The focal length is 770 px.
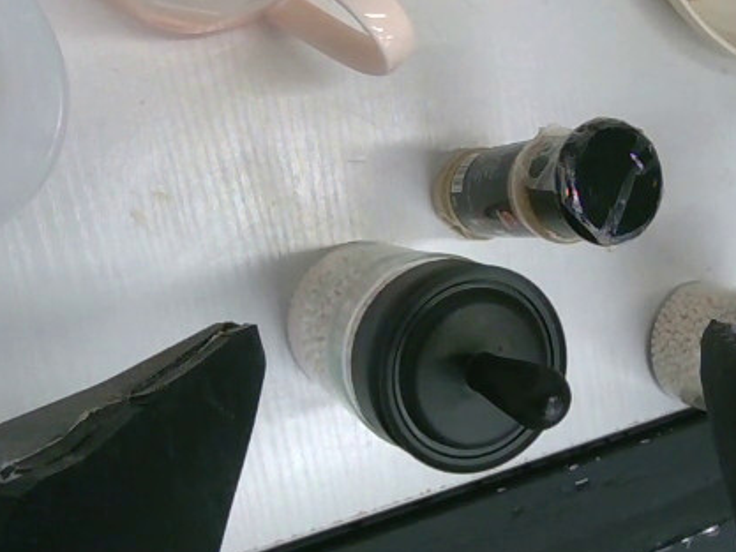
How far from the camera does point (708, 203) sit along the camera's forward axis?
37.8 cm

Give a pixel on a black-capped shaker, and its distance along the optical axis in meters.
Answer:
[442,371], 0.216 meters

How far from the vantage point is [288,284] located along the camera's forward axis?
1.029ft

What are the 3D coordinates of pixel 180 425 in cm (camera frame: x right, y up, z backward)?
(-2.7, -2.2, -11.8)

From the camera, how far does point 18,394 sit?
28.8 cm

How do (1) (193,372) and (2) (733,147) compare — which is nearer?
(1) (193,372)

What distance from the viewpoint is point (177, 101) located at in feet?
0.965

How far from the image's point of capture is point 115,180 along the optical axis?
0.290m

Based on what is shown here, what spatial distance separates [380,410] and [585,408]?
0.181 meters

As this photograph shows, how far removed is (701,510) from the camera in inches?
15.54

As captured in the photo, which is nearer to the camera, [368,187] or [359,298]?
[359,298]

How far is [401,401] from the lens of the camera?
215 millimetres

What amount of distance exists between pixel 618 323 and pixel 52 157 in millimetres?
269

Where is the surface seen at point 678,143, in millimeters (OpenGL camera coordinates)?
(157, 67, -368)

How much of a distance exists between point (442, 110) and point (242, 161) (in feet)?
0.285

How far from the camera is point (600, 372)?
0.366m

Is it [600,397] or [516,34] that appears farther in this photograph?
[600,397]

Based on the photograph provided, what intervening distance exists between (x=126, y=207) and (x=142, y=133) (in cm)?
2.8
